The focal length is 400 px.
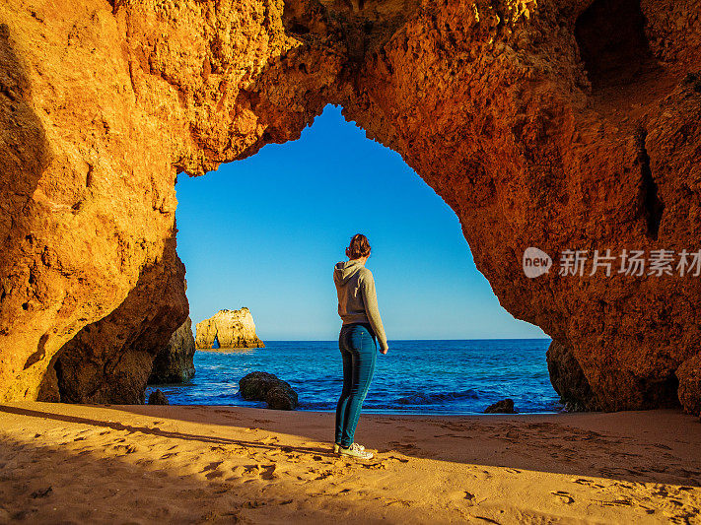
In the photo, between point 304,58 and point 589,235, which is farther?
point 304,58

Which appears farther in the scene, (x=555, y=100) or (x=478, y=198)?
(x=478, y=198)

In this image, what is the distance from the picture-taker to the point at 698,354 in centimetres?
535

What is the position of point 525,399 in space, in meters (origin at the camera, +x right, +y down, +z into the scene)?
(5.86, 4.61, 13.55)

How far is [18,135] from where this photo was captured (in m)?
4.68

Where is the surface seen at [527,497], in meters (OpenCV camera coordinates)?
(1.22, 1.62, 2.76)

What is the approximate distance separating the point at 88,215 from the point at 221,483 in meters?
4.33

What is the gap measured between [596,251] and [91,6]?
349 inches

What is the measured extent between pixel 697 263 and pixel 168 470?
657 cm

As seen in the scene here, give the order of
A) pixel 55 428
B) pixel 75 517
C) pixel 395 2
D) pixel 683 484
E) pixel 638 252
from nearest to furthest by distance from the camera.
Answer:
pixel 75 517 → pixel 683 484 → pixel 55 428 → pixel 638 252 → pixel 395 2

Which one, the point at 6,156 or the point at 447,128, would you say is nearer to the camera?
the point at 6,156

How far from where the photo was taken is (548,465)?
11.8 ft

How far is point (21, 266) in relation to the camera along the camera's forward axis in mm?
4727

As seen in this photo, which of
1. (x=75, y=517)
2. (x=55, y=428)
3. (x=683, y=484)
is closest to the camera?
(x=75, y=517)

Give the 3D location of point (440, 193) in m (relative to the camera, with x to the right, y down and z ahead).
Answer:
(2.06, -1.59, 9.25)

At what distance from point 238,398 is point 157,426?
8.87 meters

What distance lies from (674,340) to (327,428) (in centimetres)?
500

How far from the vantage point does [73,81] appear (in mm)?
5536

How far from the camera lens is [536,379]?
2096 centimetres

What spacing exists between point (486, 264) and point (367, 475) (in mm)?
6462

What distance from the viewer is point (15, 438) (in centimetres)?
364

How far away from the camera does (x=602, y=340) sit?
662cm

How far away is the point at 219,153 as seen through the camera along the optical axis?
8.23 metres
